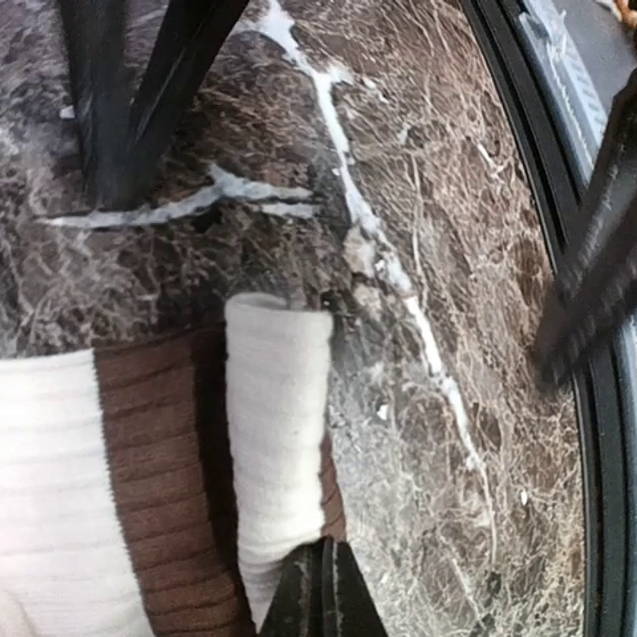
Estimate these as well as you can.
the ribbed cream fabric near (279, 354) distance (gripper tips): 5.0 cm.
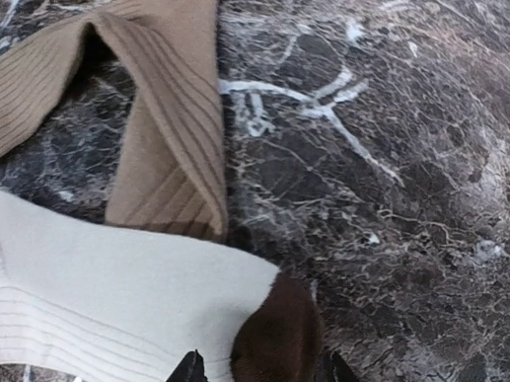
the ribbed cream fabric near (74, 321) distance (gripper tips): 8.4 cm.
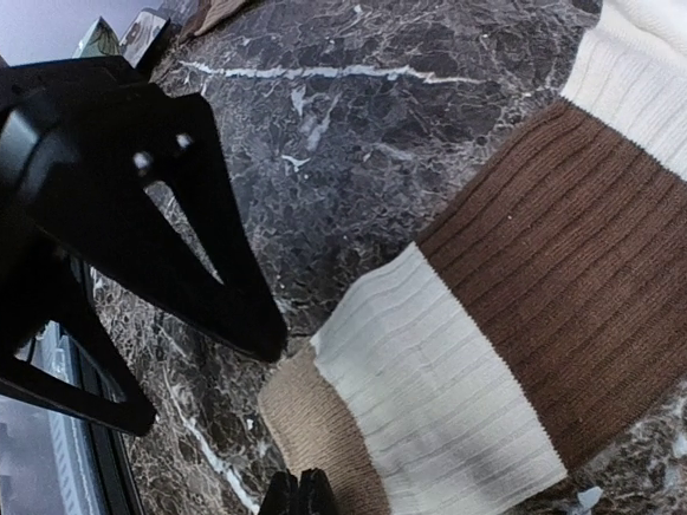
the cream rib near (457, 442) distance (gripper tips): 4.1 cm.
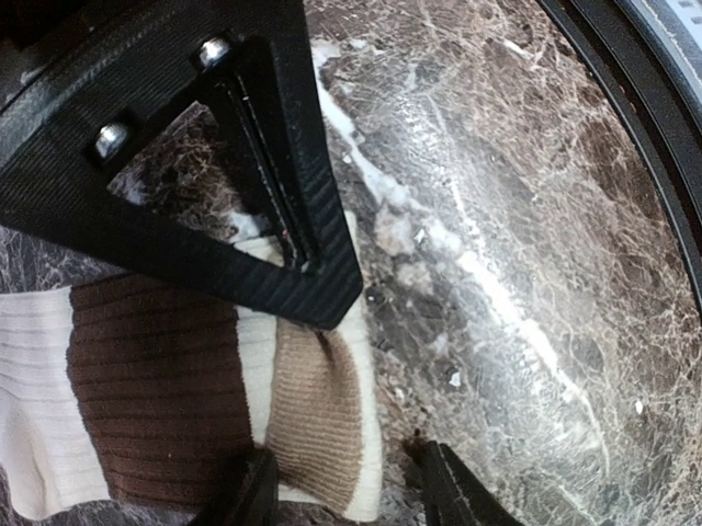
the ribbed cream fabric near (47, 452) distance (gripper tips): 11.3 cm.
